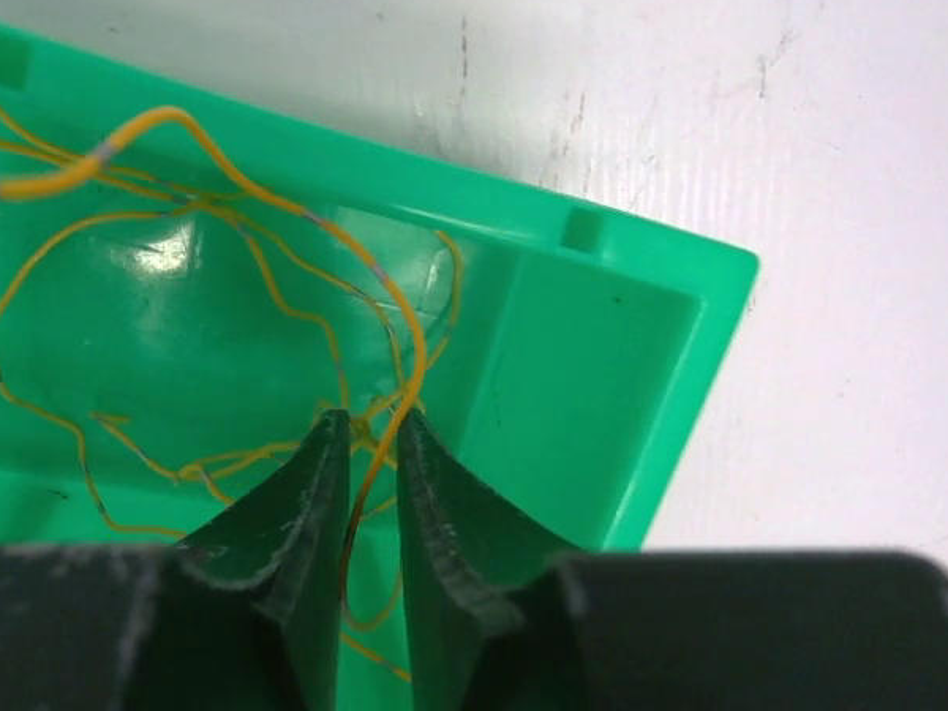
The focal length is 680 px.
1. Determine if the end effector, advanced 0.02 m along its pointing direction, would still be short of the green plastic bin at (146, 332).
yes
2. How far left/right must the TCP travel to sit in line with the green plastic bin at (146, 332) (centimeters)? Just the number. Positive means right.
-6.1
